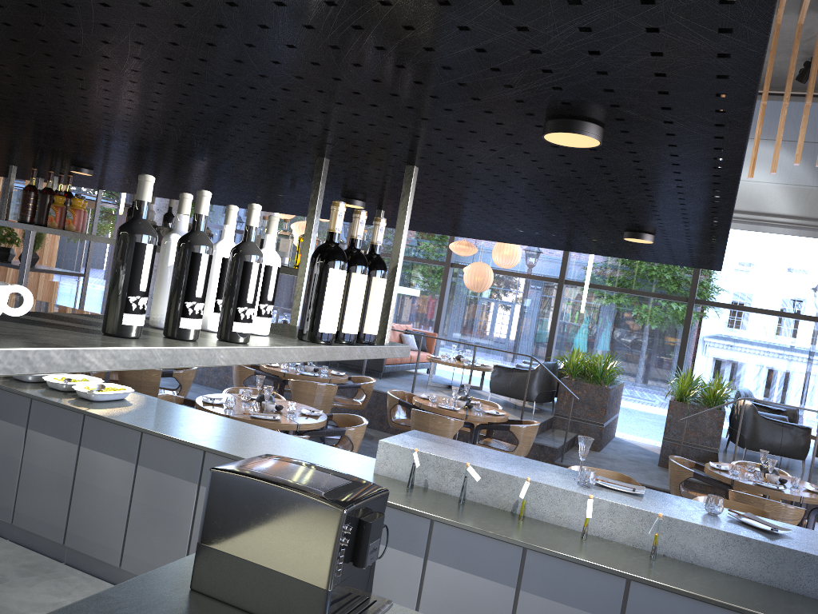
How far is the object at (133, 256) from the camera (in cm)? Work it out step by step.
Endpoints: (147, 174), (121, 337)
Physical span ≈ 31.0 cm
Span in the image = √((147 - 121)² + (337 - 174)²) = 165 px
Focal length ≈ 710 px
Distance = focal length × physical span / span in the image = 710 × 31.0 / 165 = 133.4 cm
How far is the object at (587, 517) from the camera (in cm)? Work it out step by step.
Endpoints: (592, 494), (584, 539)
Physical span ≈ 21.3 cm
Span in the image = √((592 - 584)² + (539 - 494)²) = 46 px
Distance = focal length × physical span / span in the image = 710 × 21.3 / 46 = 328.8 cm
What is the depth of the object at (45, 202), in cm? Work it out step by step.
Endpoints: (51, 171), (40, 225)
Physical span ≈ 36.7 cm
Span in the image = √((51 - 40)² + (225 - 171)²) = 55 px
Distance = focal length × physical span / span in the image = 710 × 36.7 / 55 = 473.8 cm
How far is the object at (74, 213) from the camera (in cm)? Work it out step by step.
Endpoints: (78, 195), (73, 231)
Physical span ≈ 23.3 cm
Span in the image = √((78 - 73)² + (231 - 195)²) = 36 px
Distance = focal length × physical span / span in the image = 710 × 23.3 / 36 = 459.5 cm
